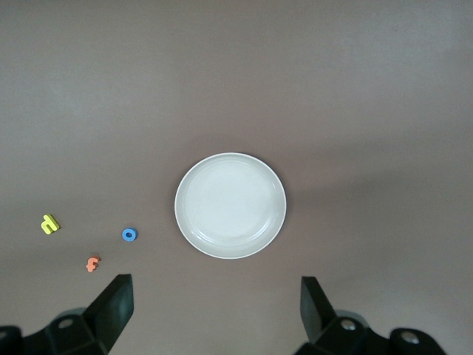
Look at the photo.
camera range to the beige plate @ column 230, row 206: 53.0 cm
